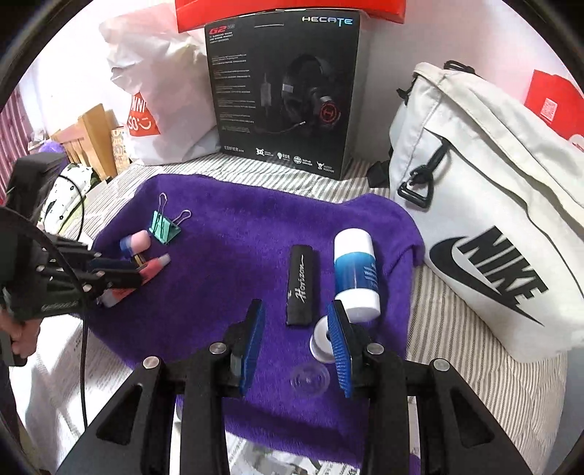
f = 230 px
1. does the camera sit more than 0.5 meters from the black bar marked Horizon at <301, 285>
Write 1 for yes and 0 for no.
0
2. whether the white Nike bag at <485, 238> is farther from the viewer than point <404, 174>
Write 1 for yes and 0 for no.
0
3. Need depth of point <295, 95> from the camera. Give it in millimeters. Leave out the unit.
231
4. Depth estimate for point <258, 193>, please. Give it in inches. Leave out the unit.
9.1
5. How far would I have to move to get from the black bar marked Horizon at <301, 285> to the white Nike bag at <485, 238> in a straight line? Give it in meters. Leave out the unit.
0.165
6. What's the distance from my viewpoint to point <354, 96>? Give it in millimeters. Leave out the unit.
214
